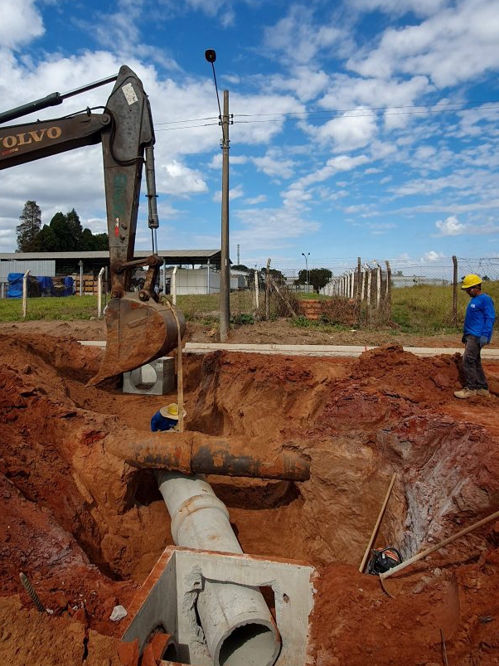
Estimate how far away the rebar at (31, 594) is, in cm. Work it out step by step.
Endpoints: (20, 572), (43, 612)
True span ≈ 32.8 cm
Span in the image = √((43 - 20)² + (612 - 572)²) = 46 px
Focal length ≈ 490 px
Distance = focal length · true span / span in the image = 490 · 32.8 / 46 = 349.4 cm
